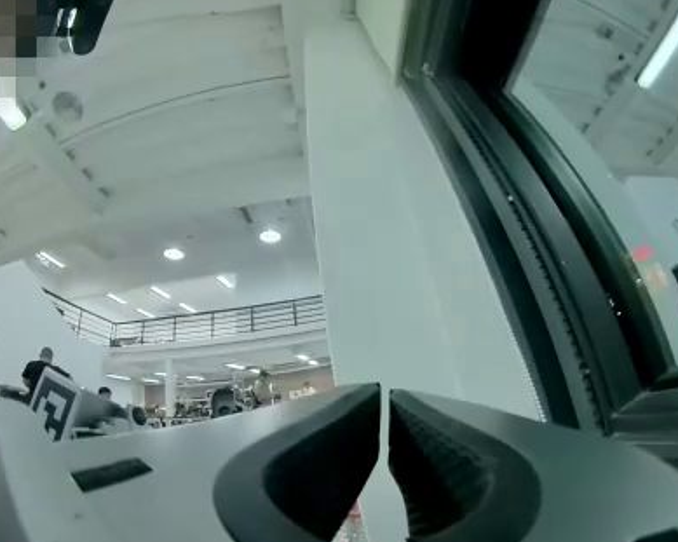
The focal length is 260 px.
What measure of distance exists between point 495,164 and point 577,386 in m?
0.33

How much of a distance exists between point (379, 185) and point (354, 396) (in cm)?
38.1

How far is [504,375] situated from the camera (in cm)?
28.0

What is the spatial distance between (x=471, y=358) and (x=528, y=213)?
21.7 centimetres

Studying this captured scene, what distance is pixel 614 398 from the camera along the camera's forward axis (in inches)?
7.29

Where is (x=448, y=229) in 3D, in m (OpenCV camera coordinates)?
(0.165, -0.064, 0.370)

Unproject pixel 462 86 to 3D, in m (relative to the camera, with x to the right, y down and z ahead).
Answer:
(0.247, -0.391, 0.436)

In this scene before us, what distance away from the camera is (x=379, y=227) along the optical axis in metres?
0.38

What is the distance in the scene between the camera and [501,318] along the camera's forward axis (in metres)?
0.31

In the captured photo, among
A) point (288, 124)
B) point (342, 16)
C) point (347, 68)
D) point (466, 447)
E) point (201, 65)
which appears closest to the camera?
point (466, 447)

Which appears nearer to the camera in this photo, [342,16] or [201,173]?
[342,16]

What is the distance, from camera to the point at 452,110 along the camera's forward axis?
0.40 metres

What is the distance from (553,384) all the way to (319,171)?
47.1 centimetres

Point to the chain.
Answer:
(576,354)

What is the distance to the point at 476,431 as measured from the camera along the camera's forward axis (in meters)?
0.06

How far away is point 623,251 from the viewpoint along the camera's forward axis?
0.26 metres

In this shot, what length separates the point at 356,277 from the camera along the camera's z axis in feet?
1.17

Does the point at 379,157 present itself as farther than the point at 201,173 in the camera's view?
No
